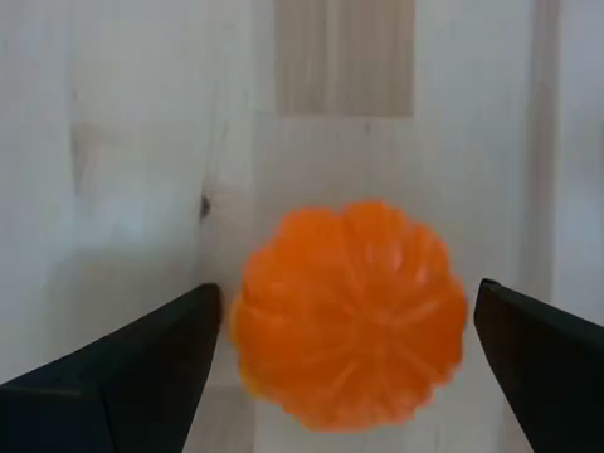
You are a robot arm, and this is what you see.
**How far the fingers are from the ribbed orange fruit at pixel <347, 313>? [centimeters] No need to be exact.**
2 cm

